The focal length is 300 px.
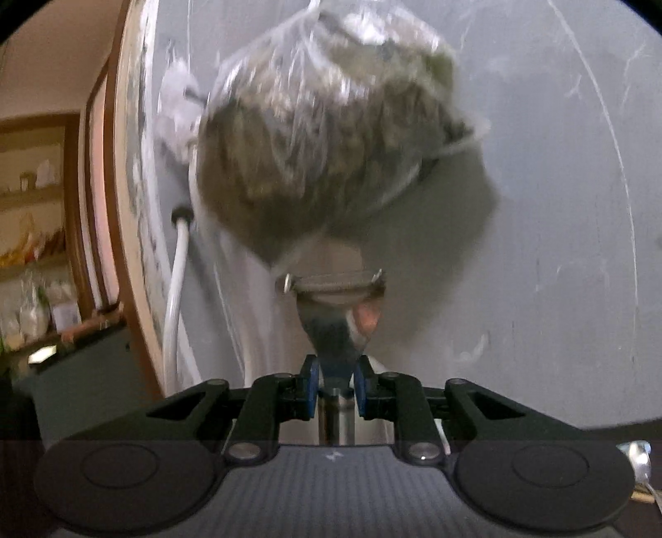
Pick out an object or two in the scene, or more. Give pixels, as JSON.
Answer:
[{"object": "steel peeler", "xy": [334, 302]}]

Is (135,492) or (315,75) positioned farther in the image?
(315,75)

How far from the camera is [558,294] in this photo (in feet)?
0.82

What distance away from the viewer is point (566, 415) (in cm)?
25.8

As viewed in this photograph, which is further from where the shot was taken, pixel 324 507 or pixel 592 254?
pixel 592 254

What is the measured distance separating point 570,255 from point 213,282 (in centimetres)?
54.3

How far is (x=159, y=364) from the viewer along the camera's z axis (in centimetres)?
46.4

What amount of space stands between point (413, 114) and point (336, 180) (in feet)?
0.25

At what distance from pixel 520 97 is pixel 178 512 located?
36.1 cm

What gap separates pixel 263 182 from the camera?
0.22 meters

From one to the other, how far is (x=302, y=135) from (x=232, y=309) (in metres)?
0.38

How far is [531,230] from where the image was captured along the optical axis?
25.4cm

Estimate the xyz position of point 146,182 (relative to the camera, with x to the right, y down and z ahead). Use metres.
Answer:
(-0.330, -0.183, 0.442)

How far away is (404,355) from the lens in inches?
14.33

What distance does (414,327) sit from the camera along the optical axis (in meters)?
0.35

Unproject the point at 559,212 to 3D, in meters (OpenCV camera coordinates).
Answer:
(0.215, -0.071, 0.233)

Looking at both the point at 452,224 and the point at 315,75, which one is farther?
the point at 452,224

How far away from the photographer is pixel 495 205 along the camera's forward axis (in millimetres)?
269
